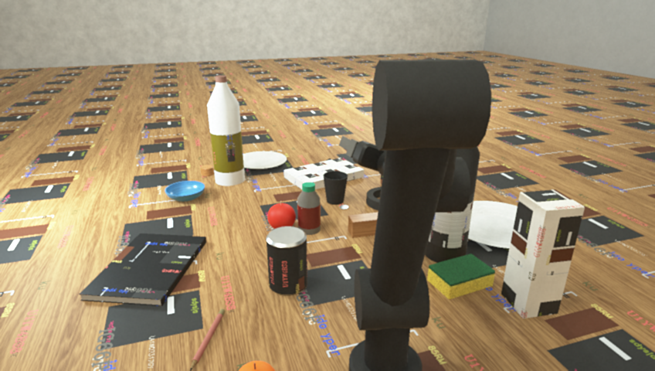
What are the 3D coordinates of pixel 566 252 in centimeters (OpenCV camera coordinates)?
(39.1, 10.9, 72.1)

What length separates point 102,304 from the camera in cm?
79.5

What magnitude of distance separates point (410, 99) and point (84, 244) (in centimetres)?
90.4

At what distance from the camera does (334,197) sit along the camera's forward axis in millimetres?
1170

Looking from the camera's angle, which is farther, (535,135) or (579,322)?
(535,135)

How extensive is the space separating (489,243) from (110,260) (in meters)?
0.82

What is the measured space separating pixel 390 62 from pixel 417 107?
4.9cm

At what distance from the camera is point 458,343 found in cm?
70.6

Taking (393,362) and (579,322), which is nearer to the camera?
(393,362)

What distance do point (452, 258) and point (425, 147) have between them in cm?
58.3

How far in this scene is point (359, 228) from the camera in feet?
3.32

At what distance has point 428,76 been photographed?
360 mm

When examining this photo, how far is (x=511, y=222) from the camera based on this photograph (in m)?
1.08

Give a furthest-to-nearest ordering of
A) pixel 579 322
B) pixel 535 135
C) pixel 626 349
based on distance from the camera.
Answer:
pixel 535 135 > pixel 579 322 > pixel 626 349

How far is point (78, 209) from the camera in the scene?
1153 mm

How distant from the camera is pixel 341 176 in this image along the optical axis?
120.0 cm

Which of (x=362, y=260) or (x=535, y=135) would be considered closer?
(x=362, y=260)

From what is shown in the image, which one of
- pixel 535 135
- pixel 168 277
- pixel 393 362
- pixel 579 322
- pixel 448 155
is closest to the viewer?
pixel 448 155

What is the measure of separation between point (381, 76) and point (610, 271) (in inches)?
30.85

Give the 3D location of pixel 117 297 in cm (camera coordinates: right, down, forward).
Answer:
(-38.0, 20.3, 79.7)

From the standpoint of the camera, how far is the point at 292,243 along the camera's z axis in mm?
781

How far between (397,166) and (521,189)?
99.6 cm

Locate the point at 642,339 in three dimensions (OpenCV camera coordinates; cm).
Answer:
(51.0, 25.0, 71.5)
